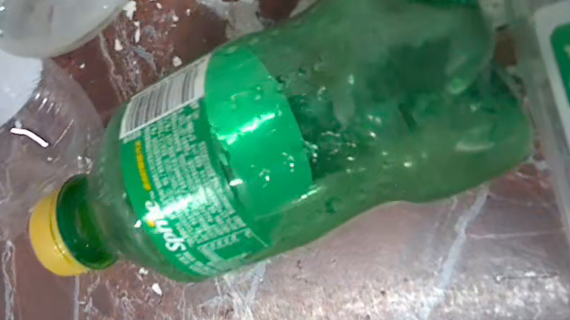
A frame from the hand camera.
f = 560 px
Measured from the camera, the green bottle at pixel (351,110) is 13.2cm away.
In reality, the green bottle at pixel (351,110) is 5.6cm wide.
